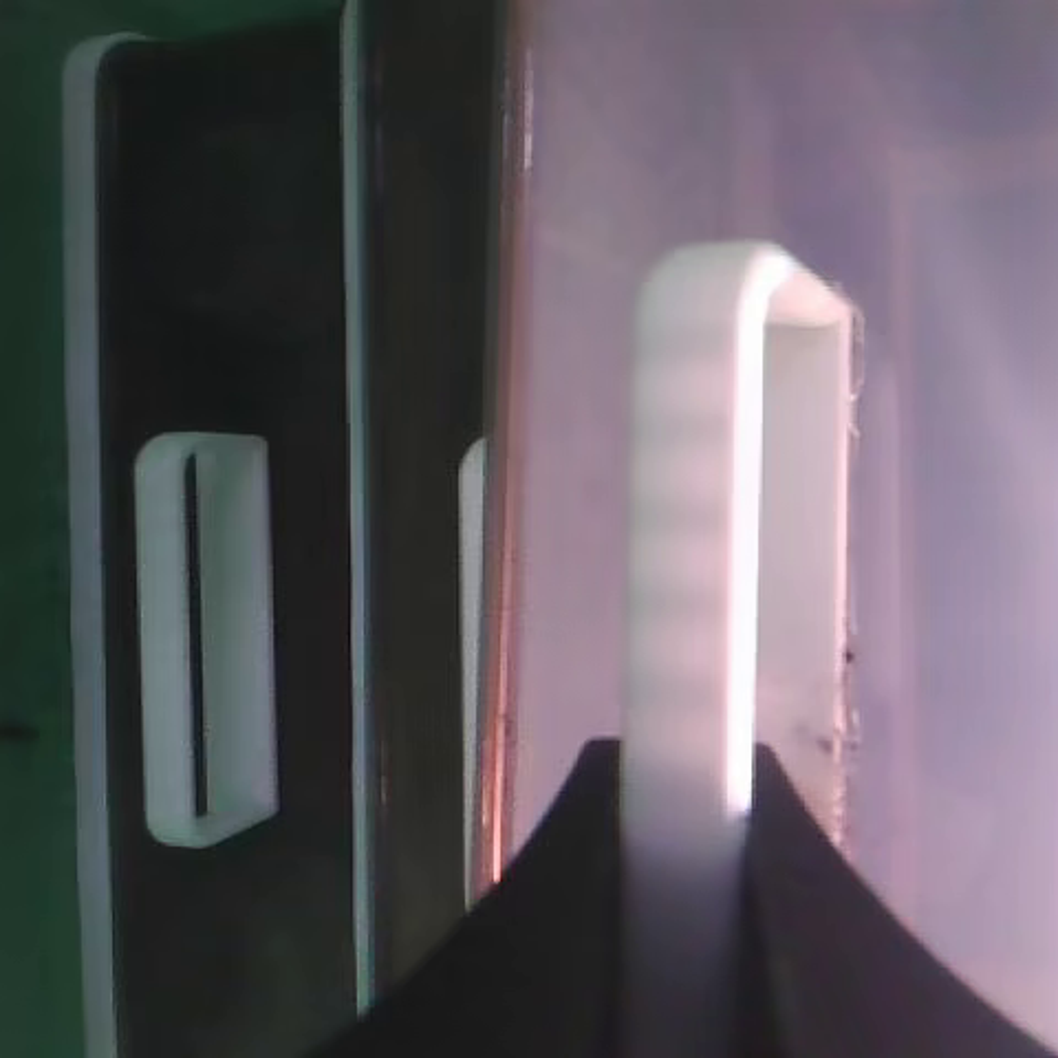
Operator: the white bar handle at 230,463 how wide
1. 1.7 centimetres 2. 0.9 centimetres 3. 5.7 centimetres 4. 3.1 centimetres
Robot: 4
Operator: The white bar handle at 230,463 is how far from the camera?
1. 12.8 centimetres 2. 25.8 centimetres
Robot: 2
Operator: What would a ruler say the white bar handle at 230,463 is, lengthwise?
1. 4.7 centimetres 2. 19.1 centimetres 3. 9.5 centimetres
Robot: 3
